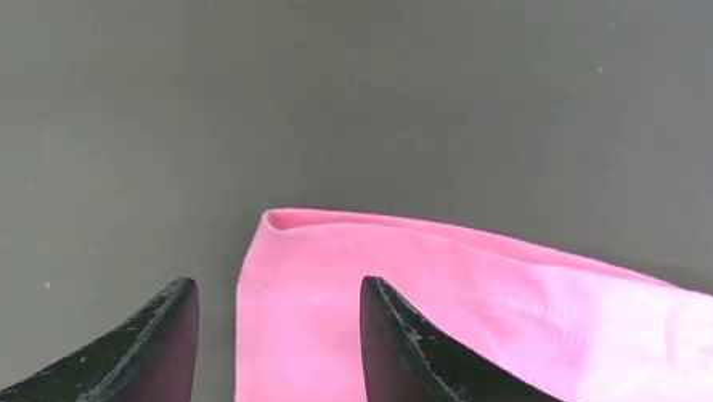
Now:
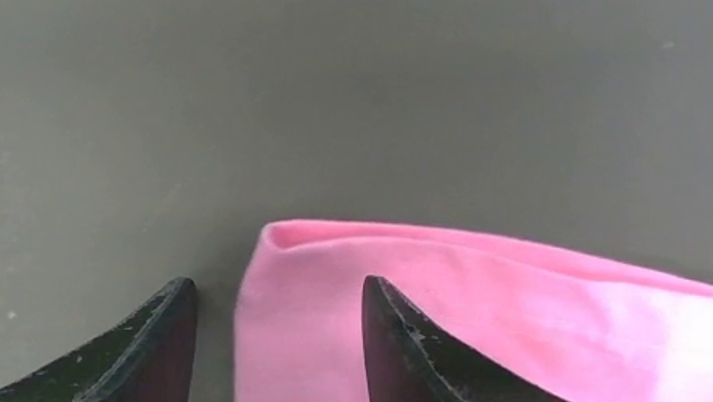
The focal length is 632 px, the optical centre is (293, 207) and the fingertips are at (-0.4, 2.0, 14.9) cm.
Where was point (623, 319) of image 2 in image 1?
[560, 297]
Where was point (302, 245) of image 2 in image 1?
[295, 228]
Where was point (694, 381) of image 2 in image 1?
[621, 351]
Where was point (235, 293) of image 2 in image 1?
[237, 273]
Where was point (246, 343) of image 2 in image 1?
[246, 322]
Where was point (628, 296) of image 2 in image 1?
[564, 278]
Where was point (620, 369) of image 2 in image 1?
[559, 340]
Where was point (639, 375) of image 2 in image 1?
[574, 345]
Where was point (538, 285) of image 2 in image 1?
[490, 267]
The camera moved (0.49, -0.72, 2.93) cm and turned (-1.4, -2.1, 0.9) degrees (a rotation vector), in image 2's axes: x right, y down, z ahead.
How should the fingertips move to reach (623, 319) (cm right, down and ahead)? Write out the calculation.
Match in image 1: (560, 297)
Lens distortion: small
Corrected for the turn = (560, 297) rotated by (1.4, 2.1, -0.9) degrees = (588, 278)
Shift in y = 278 - 319 = -41 px
Pixels from centre = 278 - 207 = 71 px
Depth = (focal length * move down - pixels from centre * move ahead) / shift = (632 * (-0.72) - 71 * 2.93) / (-41) = (-455.04 - 208.03) / (-41) = -663.07 / (-41) = 16.2 cm
Right of the camera = (x - centre x) * depth / focal length = (623 - 293) * 16.2 / 632 = 8.5 cm
Down from the camera = (y - centre y) * depth / focal length = (319 - 207) * 16.2 / 632 = 2.9 cm
From the fingertips = (right, down, depth) - fingertips = (8.5, 2.9, 16.2) - (-0.4, 2.0, 14.9) = (8.9, 0.9, 1.3) cm
Would the fingertips close on that exact spot? no
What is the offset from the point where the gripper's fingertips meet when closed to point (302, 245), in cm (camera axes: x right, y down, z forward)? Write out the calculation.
Match in image 1: (295, 228)
Lens distortion: small
Corrected for the turn = (295, 228) rotated by (1.4, 2.1, -0.9) degrees = (318, 212)
Shift in y = 212 - 245 = -33 px
Pixels from centre = 212 - 207 = 5 px
Depth = (focal length * move down - pixels from centre * move ahead) / shift = (632 * (-0.72) - 5 * 2.93) / (-33) = (-455.04 - 14.65) / (-33) = -469.69 / (-33) = 14.2 cm
Right of the camera = (x - centre x) * depth / focal length = (302 - 293) * 14.2 / 632 = 0.2 cm
Down from the camera = (y - centre y) * depth / focal length = (245 - 207) * 14.2 / 632 = 0.9 cm
From the fingertips = (right, down, depth) - fingertips = (0.2, 0.9, 14.2) - (-0.4, 2.0, 14.9) = (0.6, -1.1, -0.7) cm
Would the fingertips close on that exact spot? maybe
